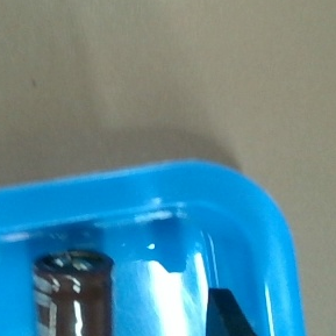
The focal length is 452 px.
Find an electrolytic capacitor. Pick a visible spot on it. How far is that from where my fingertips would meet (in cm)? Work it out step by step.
Where the fingertips would meet: at (74, 312), depth ≈ 16.4 cm
Electrolytic capacitor: at (72, 334), depth ≈ 15.2 cm
Forward = object depth - fingertip depth = 15.2 - 16.4 = -1.2 cm
Right of the fingertips ≈ 0.0 cm
Down from the fingertips ≈ 0.3 cm
Total distance = sqrt(forward^2 + right^2 + down^2) = sqrt((-1.2)^2 + 0.0^2 + 0.3^2) = 1.2 cm
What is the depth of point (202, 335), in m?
0.181
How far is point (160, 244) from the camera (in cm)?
17.9
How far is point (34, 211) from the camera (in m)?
0.145
